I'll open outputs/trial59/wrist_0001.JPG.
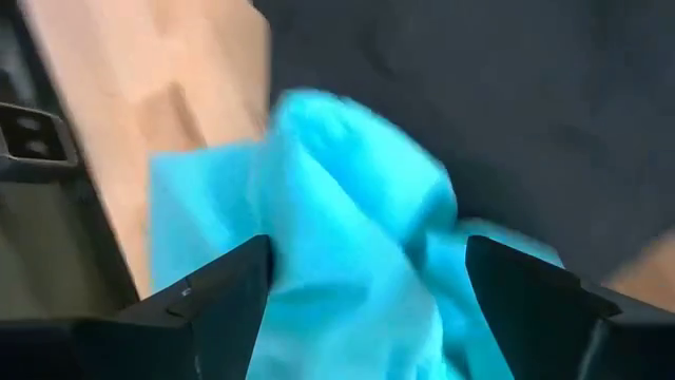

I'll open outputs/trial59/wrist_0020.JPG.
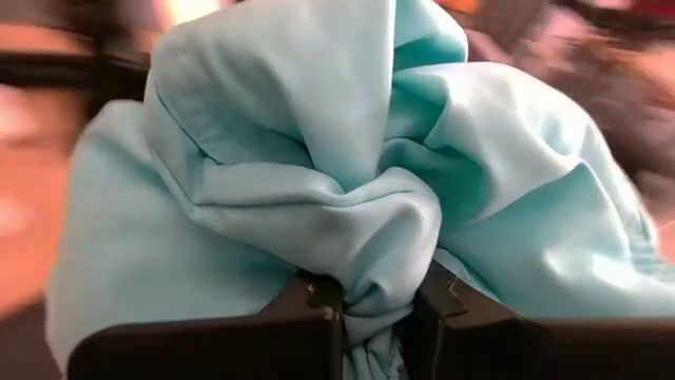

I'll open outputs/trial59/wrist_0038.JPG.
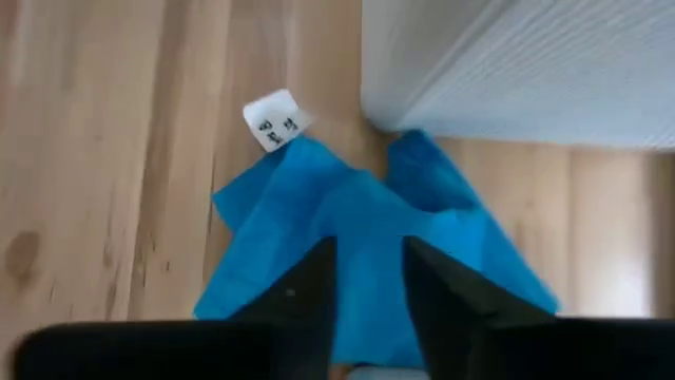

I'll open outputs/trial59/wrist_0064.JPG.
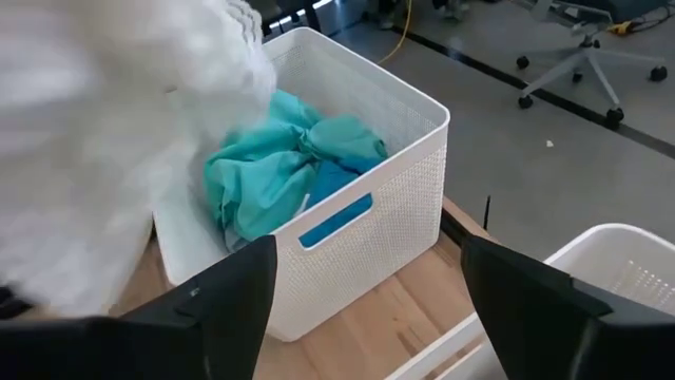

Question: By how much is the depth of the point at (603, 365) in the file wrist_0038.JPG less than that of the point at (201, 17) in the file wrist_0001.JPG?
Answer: 21.1 centimetres

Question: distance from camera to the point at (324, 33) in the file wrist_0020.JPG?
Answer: Around 8.6 centimetres

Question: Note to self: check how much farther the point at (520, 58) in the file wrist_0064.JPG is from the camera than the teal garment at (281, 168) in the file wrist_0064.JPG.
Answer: Around 166.0 centimetres

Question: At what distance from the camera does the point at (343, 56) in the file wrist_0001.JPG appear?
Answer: Around 19.7 centimetres

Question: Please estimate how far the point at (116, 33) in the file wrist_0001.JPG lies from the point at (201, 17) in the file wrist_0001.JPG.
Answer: Around 7.4 centimetres

